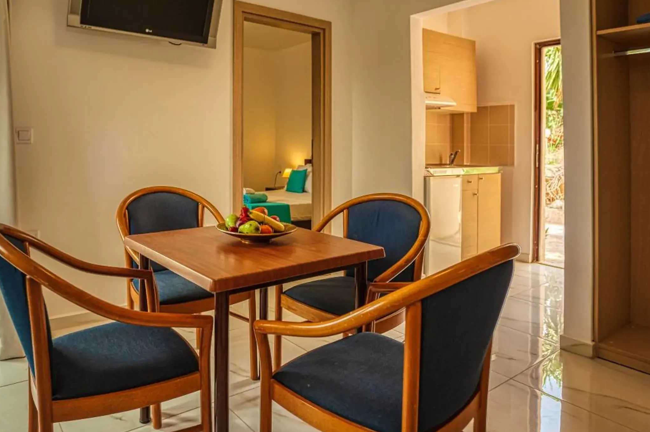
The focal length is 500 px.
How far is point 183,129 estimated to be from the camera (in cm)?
335

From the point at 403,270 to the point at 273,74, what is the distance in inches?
272

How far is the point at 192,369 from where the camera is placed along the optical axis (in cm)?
143

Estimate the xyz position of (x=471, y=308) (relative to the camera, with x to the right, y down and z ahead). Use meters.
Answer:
(0.32, 0.20, 1.12)

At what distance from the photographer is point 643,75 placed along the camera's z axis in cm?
284

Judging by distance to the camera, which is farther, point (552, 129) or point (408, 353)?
point (552, 129)

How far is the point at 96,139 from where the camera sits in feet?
9.77

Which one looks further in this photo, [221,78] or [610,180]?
[221,78]

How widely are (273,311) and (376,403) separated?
2.25 m

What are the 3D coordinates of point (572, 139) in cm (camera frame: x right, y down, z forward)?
(128, -40, 277)

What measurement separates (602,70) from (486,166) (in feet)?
8.32

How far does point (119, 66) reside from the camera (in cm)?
305

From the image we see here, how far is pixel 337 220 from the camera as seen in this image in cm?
450

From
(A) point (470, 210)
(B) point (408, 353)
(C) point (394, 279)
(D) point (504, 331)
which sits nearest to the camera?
(B) point (408, 353)

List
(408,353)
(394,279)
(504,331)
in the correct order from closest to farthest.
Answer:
(408,353), (394,279), (504,331)

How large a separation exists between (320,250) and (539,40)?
421 cm

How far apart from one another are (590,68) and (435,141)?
274 centimetres

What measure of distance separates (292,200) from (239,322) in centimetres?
280

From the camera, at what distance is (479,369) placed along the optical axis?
133 centimetres

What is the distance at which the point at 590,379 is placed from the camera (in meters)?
2.47

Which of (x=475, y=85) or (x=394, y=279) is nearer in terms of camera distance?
(x=394, y=279)

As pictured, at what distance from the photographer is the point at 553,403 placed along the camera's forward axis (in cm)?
223

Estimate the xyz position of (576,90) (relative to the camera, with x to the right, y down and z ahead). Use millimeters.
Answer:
(1290, -647, 2741)
